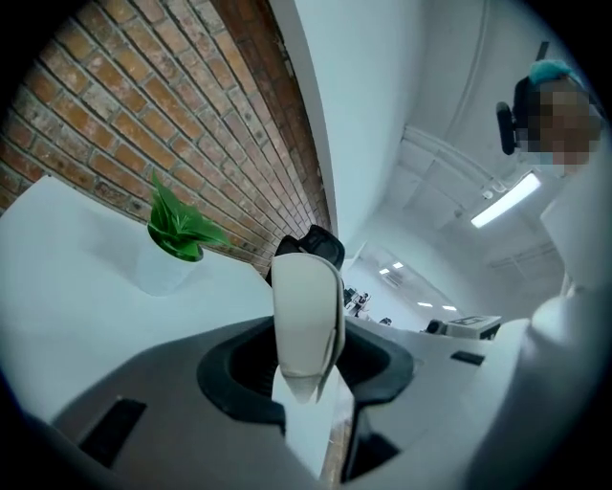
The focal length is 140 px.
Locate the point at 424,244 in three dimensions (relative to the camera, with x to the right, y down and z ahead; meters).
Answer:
(2.444, 0.007, 2.488)

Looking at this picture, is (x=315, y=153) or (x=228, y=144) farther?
(x=315, y=153)

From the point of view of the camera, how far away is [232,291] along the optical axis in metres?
0.39

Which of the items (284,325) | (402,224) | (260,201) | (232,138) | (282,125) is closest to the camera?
(284,325)

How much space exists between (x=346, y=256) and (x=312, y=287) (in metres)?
2.84

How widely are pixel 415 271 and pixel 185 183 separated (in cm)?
335.4

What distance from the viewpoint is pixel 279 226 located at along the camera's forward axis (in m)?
0.97

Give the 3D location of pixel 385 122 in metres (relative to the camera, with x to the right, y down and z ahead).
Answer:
(0.630, -0.961, 0.843)

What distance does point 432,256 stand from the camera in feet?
7.80

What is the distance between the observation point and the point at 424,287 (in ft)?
13.56

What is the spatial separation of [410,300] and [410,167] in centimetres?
510.8

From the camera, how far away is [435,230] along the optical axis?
2491 millimetres

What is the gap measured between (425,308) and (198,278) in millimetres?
6982

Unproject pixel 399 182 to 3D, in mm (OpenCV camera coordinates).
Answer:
(1762, -1166, 2317)

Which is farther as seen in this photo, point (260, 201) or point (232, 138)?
point (260, 201)

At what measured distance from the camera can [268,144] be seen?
20.86 inches

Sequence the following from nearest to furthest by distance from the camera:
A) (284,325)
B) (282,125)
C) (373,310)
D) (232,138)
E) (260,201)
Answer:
(284,325)
(232,138)
(282,125)
(260,201)
(373,310)

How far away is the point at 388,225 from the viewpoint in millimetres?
2762

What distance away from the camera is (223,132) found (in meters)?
0.38

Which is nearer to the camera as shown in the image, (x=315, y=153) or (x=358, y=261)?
(x=315, y=153)

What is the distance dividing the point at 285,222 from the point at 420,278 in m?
2.98

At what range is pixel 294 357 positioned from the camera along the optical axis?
75mm

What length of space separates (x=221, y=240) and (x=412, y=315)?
6.77 meters
